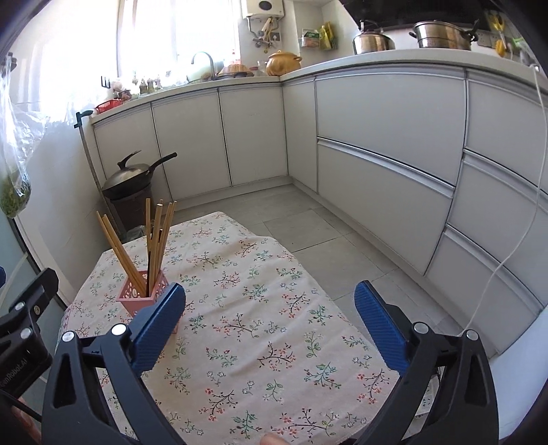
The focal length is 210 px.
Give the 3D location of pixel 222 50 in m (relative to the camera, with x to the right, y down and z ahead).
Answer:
(-0.407, -1.489, 1.289)

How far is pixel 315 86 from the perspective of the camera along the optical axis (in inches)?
32.77

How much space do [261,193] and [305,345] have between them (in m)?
1.228

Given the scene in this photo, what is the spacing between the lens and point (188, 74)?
1197mm

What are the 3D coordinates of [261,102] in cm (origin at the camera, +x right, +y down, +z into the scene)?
(-5.4, -77.0, 114.8)

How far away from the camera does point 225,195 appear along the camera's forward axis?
4.580 ft

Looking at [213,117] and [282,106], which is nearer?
[213,117]

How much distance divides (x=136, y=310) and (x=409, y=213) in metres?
0.765

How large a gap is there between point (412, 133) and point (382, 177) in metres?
0.217

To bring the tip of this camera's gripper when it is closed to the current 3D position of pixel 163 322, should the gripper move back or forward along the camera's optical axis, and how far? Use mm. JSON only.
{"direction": "back", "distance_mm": 49}

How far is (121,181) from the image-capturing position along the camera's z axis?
0.807 metres

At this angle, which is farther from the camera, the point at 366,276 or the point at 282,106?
the point at 282,106

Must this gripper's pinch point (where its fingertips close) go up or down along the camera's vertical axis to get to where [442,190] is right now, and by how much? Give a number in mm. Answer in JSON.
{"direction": "up", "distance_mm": 137}

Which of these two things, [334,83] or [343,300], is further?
[334,83]

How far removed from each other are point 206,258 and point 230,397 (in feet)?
1.048

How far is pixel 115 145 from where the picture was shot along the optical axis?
937mm

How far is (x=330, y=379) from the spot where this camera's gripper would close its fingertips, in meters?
0.224

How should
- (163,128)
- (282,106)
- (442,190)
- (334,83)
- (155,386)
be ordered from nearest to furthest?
(155,386), (442,190), (334,83), (163,128), (282,106)

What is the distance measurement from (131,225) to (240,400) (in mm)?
1075

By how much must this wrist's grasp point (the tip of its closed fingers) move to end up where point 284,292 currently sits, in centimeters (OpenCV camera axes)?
(2.5, 9.0, 25.7)

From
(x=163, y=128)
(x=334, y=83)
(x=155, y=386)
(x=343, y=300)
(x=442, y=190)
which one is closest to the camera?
(x=155, y=386)

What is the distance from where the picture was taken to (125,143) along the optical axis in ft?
3.145

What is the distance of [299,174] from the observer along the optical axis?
4.271 feet

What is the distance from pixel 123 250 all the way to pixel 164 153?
99.2 cm

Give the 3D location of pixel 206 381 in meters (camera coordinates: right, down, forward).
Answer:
(-0.096, 0.232, 0.241)

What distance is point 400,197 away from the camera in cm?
60.7

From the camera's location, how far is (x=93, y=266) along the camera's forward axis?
0.714m
